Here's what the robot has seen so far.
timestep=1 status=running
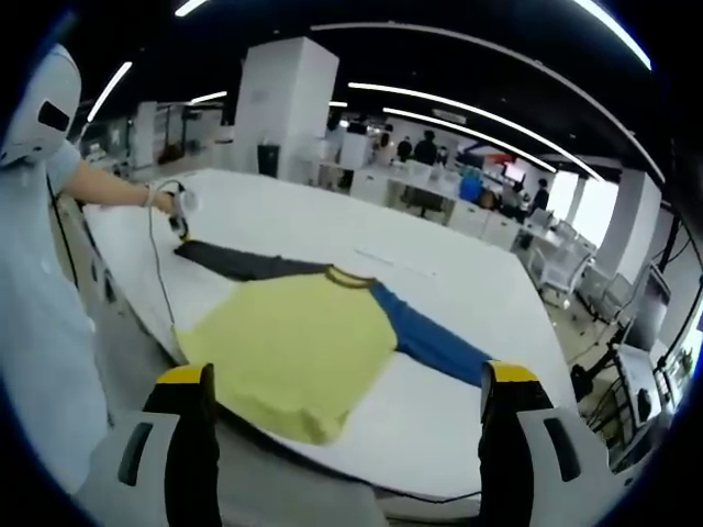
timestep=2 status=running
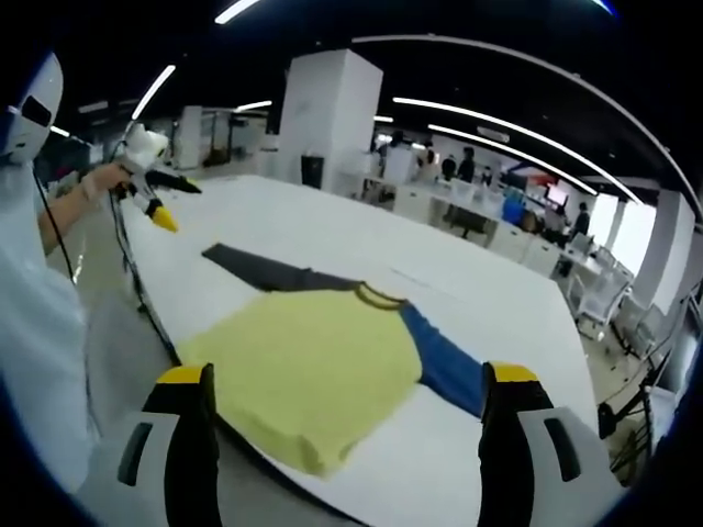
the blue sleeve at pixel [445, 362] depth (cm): 38
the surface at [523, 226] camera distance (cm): 189
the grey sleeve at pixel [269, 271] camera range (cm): 57
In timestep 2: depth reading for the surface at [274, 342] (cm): 38
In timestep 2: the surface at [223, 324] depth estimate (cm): 38
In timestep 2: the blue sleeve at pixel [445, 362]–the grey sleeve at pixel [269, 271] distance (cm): 46
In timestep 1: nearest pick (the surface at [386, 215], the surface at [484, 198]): surface at [386, 215]
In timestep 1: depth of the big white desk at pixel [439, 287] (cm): 63
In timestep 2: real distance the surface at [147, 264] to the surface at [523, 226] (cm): 281
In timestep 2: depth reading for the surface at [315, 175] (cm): 276
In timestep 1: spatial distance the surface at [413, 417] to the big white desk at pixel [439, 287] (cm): 42
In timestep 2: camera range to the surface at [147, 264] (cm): 49
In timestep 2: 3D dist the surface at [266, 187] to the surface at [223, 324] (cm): 127
